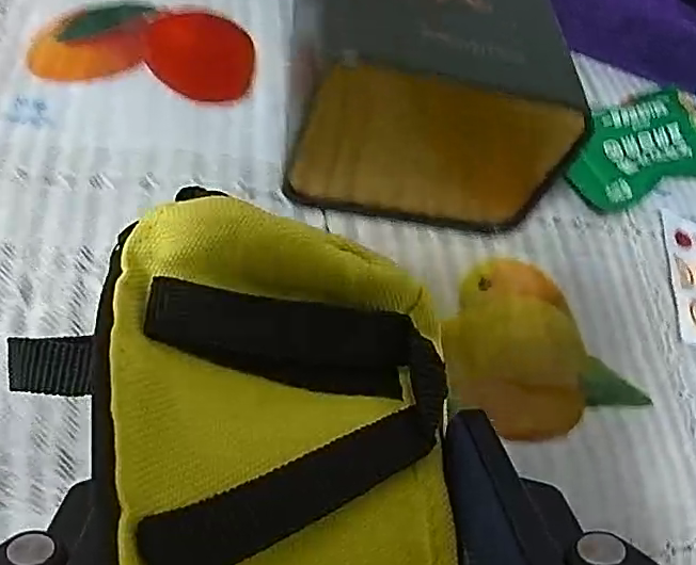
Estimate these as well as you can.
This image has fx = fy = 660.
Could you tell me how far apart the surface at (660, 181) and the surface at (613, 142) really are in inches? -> 1.1 inches or so.
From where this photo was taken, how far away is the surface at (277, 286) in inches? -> Somewhere near 4.6 inches.
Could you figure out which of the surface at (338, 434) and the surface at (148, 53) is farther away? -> Farther: the surface at (148, 53)
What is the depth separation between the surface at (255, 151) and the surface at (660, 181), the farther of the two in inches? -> The surface at (660, 181) sits 2.1 inches further back.
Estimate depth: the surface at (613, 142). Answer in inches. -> Close to 10.1 inches.
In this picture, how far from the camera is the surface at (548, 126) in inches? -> Close to 6.7 inches.
